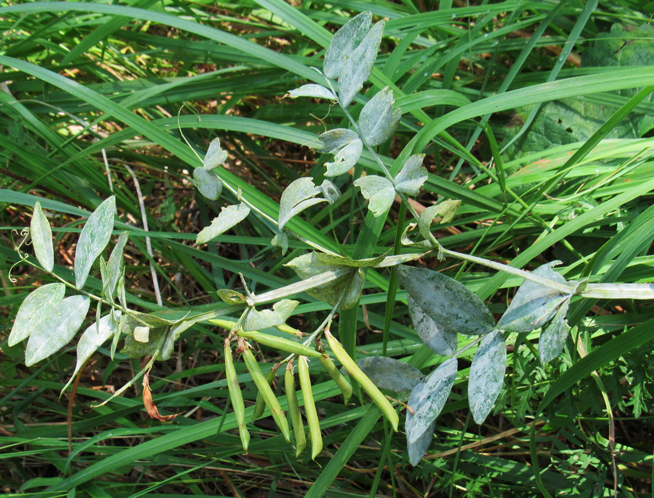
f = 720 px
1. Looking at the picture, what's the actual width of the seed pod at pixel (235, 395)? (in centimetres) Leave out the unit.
0.5
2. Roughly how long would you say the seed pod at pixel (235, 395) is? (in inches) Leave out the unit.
1.8
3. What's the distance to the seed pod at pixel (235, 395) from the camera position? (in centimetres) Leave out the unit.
28.4
